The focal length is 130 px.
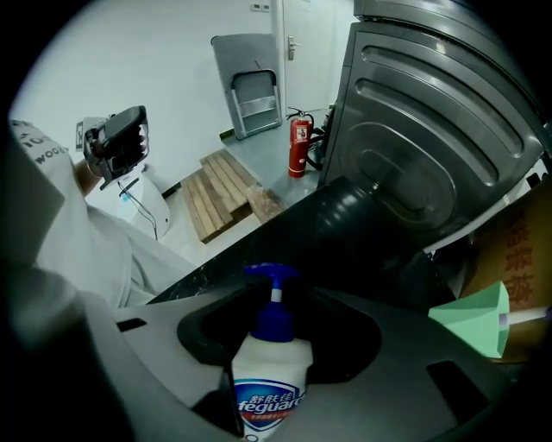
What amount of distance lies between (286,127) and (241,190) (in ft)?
3.792

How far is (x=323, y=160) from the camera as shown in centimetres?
98.2

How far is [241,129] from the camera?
4.165 ft

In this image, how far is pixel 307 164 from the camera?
1088mm

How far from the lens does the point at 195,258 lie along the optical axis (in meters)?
1.074

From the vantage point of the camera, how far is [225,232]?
1.176m

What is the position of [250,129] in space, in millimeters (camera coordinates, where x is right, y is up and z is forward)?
(-324, 1106, 1353)

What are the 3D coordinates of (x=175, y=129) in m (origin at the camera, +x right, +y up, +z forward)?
(-1.108, 1.004, 1.021)

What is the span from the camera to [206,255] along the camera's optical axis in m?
1.084

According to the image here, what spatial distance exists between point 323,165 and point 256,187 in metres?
0.592

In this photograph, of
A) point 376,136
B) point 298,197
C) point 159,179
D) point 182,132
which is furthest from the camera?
point 159,179

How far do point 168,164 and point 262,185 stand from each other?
1.281m

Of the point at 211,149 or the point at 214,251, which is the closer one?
the point at 214,251

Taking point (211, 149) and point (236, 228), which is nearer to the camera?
point (236, 228)

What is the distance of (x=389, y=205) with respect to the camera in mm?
361

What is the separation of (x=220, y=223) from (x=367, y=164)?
1.110 metres

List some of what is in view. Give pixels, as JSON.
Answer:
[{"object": "white bottle", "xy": [271, 380]}, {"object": "big dark grey appliance", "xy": [440, 129]}]

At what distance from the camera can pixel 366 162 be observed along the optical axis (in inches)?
14.03
